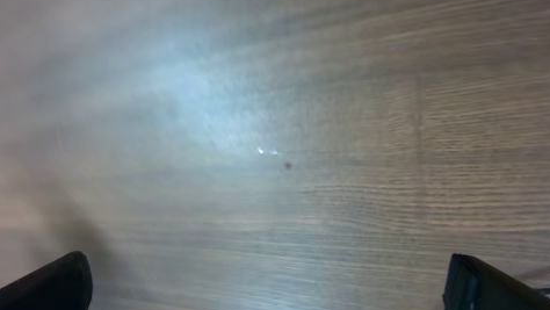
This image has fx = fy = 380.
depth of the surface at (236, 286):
34 centimeters.
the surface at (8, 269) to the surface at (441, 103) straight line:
58 centimeters.
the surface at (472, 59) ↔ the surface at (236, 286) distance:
26 centimeters.
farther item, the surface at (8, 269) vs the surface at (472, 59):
The surface at (8, 269).
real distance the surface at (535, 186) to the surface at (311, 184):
14 centimeters.
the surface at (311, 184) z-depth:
29 centimeters.
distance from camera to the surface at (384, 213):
26 centimeters.
